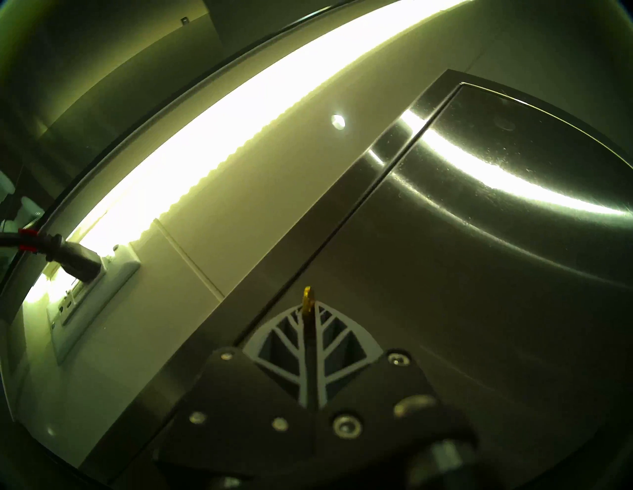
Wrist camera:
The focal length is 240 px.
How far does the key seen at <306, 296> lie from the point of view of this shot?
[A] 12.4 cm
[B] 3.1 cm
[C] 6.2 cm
A
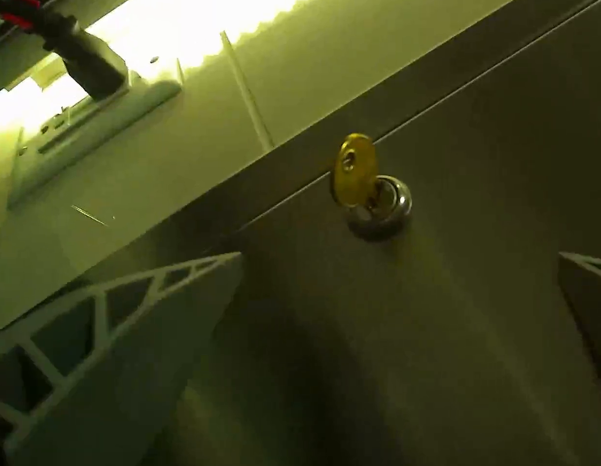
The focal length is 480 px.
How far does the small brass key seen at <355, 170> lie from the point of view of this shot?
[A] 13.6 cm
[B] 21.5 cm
A
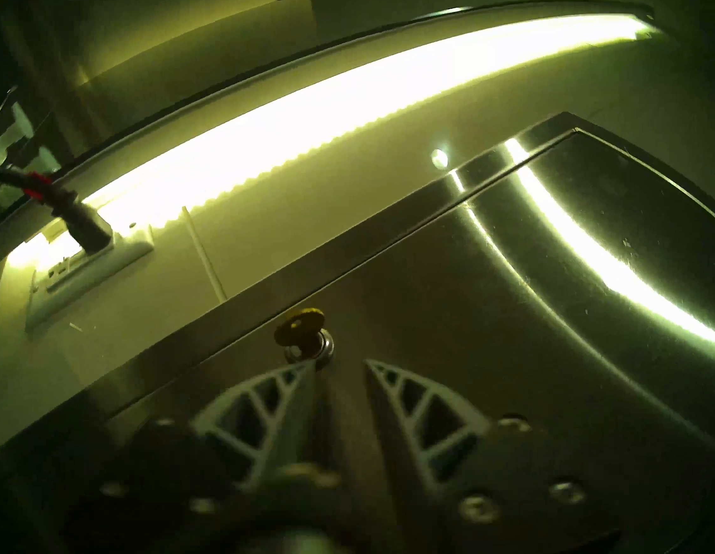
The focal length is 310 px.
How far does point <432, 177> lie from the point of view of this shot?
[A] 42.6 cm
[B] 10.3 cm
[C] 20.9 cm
C
